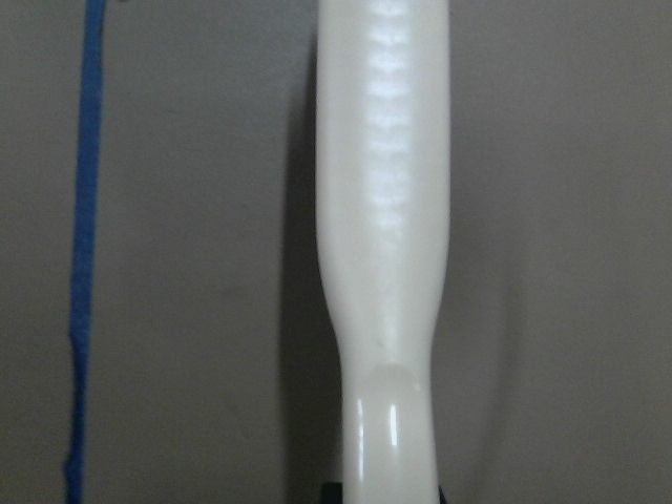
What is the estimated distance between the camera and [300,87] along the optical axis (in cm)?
23.3

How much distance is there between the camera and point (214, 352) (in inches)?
9.32

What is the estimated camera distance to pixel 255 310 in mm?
237

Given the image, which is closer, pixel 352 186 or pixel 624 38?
pixel 352 186

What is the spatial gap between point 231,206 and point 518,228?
0.471ft

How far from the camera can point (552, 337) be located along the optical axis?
0.251 m

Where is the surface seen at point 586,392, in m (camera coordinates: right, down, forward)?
(0.131, 0.074, 0.254)

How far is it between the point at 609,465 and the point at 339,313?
0.725ft

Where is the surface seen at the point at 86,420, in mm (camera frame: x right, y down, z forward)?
(-120, 82, 233)

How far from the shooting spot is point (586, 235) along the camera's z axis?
25.0cm

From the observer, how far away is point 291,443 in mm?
242

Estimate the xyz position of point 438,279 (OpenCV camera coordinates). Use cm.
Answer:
(2.6, 0.8, 12.5)

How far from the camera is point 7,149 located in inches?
8.78

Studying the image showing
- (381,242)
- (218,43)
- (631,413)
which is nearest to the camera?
(381,242)

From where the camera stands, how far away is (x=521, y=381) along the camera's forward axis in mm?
251

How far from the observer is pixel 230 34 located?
0.229m

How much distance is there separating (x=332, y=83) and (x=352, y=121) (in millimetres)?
12

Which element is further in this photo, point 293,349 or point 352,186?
point 293,349

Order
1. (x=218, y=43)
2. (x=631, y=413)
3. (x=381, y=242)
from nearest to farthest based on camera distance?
1. (x=381, y=242)
2. (x=218, y=43)
3. (x=631, y=413)

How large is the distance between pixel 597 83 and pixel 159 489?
0.980ft

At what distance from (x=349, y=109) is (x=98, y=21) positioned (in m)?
0.165

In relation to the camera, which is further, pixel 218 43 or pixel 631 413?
pixel 631 413

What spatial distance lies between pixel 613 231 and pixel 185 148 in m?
0.219
